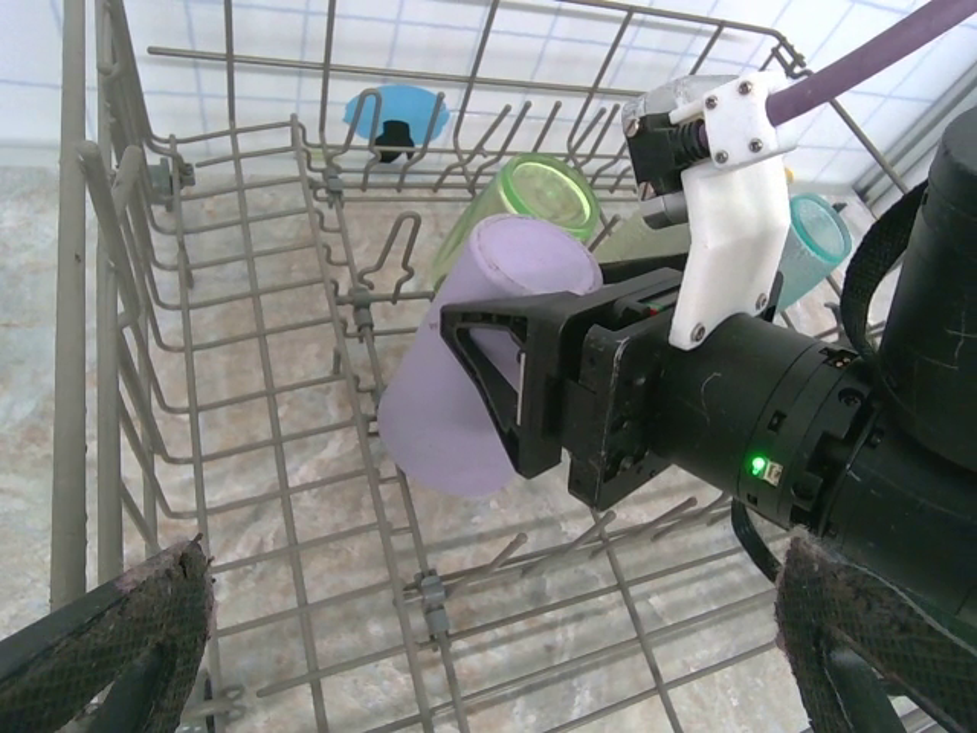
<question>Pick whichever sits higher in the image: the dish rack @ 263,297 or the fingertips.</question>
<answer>The dish rack @ 263,297 is higher in the image.</answer>
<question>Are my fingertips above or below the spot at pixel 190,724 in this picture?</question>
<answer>In the picture, the fingertips are above the spot at pixel 190,724.</answer>
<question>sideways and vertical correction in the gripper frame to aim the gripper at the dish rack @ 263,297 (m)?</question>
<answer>It's 0.154 metres left and 0.070 metres down.</answer>
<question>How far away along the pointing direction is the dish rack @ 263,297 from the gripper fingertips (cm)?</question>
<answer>31.1 centimetres ahead.</answer>
